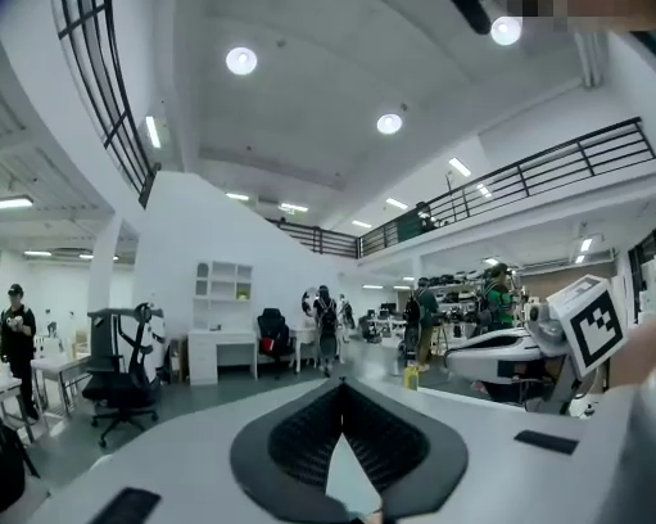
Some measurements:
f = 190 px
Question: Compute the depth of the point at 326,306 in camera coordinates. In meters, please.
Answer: It's about 3.328 m away.

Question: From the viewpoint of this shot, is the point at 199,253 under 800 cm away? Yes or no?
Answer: yes

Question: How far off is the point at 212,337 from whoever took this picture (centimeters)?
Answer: It's roughly 247.1 cm from the lens.

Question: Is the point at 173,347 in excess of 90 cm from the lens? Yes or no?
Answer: yes

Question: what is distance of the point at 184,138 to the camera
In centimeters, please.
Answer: Roughly 386.6 cm from the viewpoint.

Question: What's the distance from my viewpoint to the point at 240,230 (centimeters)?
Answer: About 349.3 cm from the camera.

